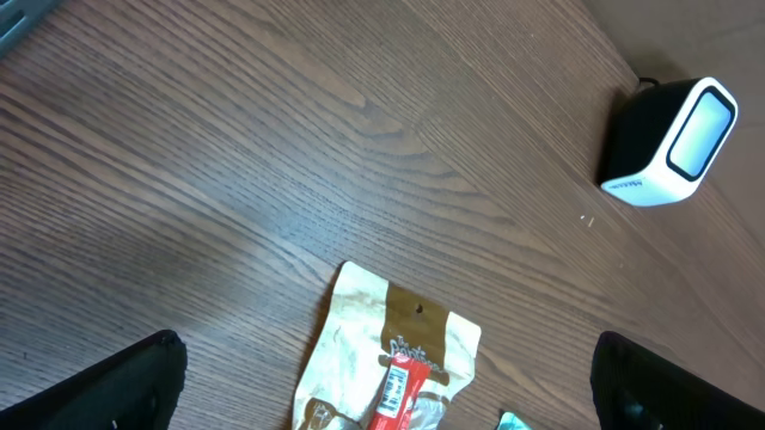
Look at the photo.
[INFO] forward gap from fingertips along the gripper's pointing direction to the barcode at pixel 389,406 (mm): 112
[INFO] forward distance from fingertips along the gripper's pointing direction to the beige snack bag at pixel 386,321 (mm): 153
[INFO] Up or down in image to aim the jaws at the barcode at pixel 389,406: down
[INFO] the barcode at pixel 389,406 lateral offset from the jaws (mm; count right as positive): 4
[INFO] fingertip-to-beige snack bag at pixel 386,321 lateral offset (mm; use signs: + is right): 3
